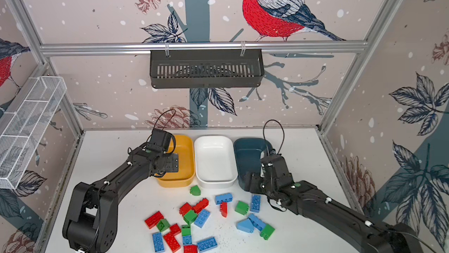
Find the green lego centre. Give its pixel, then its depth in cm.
(190, 217), 91.7 cm
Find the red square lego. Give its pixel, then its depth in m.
(186, 207), 0.953 m
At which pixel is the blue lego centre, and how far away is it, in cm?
(201, 220), 92.6 cm
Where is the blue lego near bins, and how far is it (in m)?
(220, 199), 0.971 m
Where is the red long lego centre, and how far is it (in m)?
(204, 203), 0.952 m
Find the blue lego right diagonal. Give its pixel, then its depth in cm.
(258, 223), 90.3 cm
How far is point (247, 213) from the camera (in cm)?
94.9
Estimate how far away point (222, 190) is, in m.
1.023
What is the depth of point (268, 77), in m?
1.080
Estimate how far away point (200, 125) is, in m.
1.265
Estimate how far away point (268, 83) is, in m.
1.100
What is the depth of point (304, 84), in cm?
109.5
